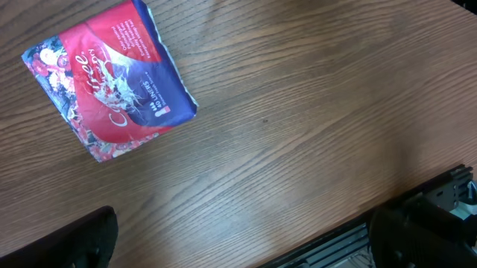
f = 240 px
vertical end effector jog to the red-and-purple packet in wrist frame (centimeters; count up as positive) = 2.7
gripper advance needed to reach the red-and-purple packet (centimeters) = 16.2
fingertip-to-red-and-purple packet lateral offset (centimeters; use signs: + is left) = 12.9
